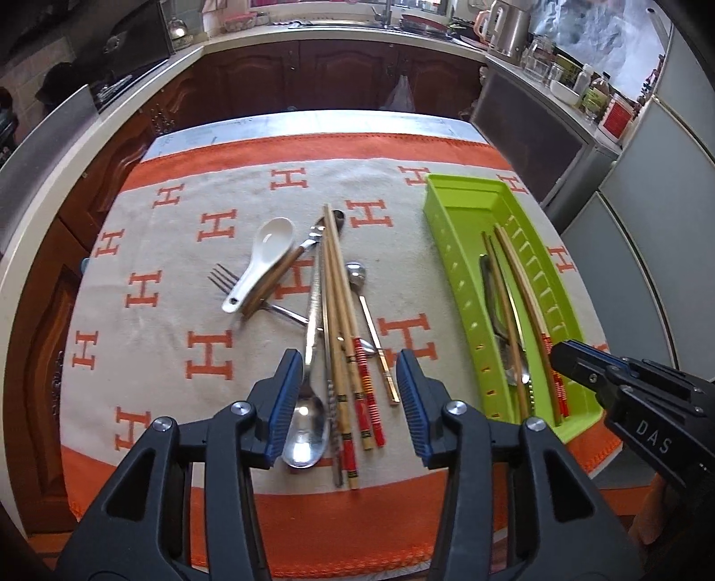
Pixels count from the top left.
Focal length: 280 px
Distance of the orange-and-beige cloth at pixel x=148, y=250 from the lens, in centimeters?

26.0 centimeters or so.

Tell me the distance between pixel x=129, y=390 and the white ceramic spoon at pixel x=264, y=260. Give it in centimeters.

That's roughly 19.2 centimeters.

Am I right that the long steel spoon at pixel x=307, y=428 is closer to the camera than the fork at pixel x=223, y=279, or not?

yes

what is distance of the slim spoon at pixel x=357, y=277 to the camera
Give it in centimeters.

I'd say 25.7 centimeters.

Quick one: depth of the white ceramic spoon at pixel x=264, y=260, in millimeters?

The camera is 259 millimeters from the white ceramic spoon at pixel x=264, y=260.

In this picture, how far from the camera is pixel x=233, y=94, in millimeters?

It's roughly 801 millimeters from the lens.

